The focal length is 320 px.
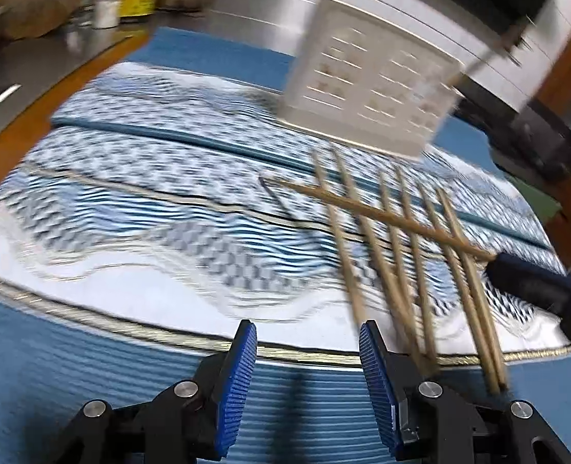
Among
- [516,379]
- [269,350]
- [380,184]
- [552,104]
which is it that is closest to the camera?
[269,350]

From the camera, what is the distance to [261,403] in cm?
13.4

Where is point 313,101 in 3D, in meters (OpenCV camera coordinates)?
(0.027, -0.133, 0.304)

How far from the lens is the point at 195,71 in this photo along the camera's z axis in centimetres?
36.4

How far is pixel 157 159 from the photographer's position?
228mm

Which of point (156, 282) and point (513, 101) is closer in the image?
point (156, 282)

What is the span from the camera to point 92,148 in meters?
0.213

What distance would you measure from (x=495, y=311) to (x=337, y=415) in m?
0.186

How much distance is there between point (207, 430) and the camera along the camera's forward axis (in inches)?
2.48

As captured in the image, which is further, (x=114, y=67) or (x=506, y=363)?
(x=114, y=67)

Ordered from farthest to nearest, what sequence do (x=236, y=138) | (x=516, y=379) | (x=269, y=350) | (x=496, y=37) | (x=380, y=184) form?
1. (x=496, y=37)
2. (x=380, y=184)
3. (x=236, y=138)
4. (x=516, y=379)
5. (x=269, y=350)

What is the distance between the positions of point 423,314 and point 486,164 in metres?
0.447

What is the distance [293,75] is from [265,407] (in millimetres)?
294

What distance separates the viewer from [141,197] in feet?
0.648

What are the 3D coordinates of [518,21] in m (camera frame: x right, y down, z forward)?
(0.913, -0.879, 0.796)

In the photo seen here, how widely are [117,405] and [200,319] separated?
0.062 m

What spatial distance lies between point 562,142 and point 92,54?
1369 mm

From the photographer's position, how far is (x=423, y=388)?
0.070m

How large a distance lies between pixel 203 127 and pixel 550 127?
1215 mm

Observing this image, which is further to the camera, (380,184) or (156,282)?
(380,184)

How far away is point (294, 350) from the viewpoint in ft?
0.521

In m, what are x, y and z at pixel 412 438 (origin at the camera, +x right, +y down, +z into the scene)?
(0.028, 0.047, 0.056)

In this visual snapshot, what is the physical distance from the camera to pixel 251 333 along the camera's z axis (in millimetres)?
112
